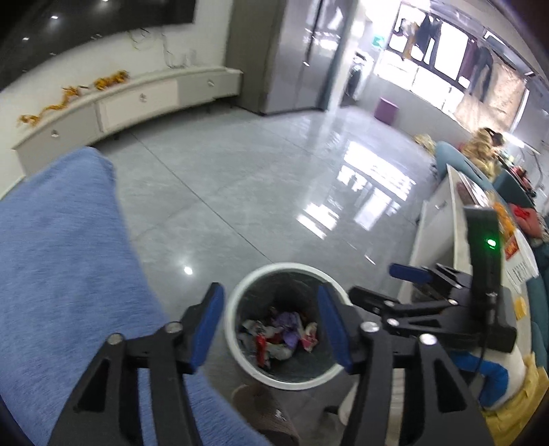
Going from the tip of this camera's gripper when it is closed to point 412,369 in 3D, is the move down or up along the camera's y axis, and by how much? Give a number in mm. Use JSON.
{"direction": "down", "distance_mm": 20}

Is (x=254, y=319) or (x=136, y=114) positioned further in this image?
(x=136, y=114)

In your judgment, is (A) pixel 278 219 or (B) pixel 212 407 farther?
(A) pixel 278 219

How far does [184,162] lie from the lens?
1.023 m

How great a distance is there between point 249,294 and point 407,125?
142.65 inches

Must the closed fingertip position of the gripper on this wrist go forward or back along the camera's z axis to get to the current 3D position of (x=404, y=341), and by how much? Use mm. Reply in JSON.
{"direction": "back", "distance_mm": 64}

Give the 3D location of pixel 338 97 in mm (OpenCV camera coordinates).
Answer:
(829, -1641, 2105)

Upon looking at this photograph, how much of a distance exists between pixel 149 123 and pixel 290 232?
1.409 metres

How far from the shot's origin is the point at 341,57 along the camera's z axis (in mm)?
1565

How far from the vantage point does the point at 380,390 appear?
0.143ft

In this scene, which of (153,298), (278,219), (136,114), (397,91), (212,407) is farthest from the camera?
(397,91)

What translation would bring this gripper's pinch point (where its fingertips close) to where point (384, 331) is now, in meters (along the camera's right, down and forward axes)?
(0.047, 0.007, -0.060)

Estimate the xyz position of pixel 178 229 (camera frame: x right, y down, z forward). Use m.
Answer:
(-0.351, -0.008, 0.747)

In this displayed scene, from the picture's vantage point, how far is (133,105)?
977 mm

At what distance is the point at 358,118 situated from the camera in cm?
231.3

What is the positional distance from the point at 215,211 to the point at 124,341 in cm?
80.1

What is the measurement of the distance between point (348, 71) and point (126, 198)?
8.477 ft

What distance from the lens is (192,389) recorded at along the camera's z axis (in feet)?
0.346

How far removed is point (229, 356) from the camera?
49.4 cm

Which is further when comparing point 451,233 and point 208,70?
point 208,70

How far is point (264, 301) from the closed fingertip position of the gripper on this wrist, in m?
0.355

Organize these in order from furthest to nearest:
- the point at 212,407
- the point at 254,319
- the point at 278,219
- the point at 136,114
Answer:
the point at 136,114
the point at 278,219
the point at 254,319
the point at 212,407

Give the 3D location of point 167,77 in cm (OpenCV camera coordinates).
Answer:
(-70.1, -104.9, 101.2)

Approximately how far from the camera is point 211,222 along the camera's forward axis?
0.798 m

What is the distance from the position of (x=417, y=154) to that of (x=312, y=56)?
1.728m

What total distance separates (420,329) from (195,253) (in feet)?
2.282

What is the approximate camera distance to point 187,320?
84 mm
